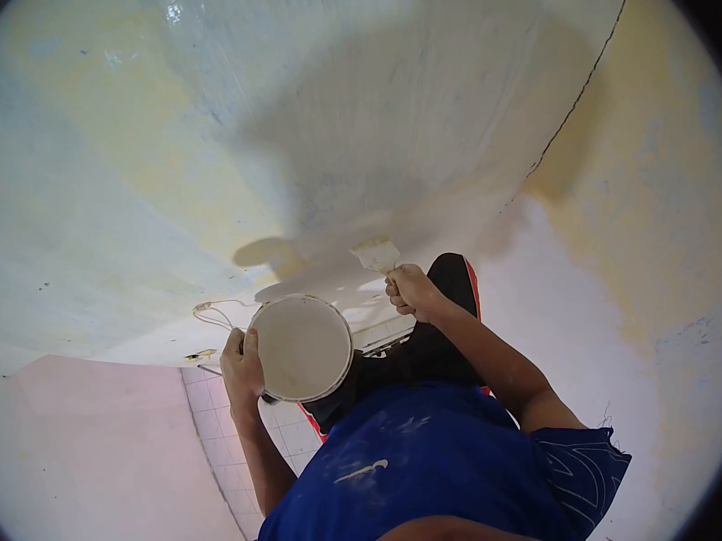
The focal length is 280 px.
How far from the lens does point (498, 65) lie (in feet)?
0.868

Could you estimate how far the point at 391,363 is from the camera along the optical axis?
1.965ft

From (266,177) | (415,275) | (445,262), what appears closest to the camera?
(266,177)

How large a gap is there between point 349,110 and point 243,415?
1.442 feet

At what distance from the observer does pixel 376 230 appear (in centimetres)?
59.6

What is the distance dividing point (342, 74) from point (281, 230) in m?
0.296

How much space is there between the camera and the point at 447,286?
0.716 meters

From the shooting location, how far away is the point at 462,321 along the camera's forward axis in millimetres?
397

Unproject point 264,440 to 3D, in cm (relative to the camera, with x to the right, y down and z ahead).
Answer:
(-14.8, 27.0, 35.9)

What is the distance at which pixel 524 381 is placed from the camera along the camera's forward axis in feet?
1.098

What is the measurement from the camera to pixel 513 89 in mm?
314

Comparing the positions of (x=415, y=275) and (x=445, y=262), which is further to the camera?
(x=445, y=262)

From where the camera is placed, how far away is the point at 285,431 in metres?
2.258

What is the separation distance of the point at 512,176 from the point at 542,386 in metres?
0.515

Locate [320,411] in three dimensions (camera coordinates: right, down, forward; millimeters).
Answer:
(-80, 293, 519)

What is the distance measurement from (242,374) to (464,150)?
0.523 meters

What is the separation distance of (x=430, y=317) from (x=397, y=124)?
0.287 m

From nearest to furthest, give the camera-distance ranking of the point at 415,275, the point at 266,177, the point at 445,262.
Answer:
1. the point at 266,177
2. the point at 415,275
3. the point at 445,262

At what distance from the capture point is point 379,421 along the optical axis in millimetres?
346

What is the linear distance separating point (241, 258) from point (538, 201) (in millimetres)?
758

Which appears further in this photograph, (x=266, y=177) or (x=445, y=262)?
(x=445, y=262)

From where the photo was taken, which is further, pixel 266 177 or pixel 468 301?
pixel 468 301

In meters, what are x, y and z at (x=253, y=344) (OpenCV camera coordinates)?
(-0.169, 0.119, 0.407)
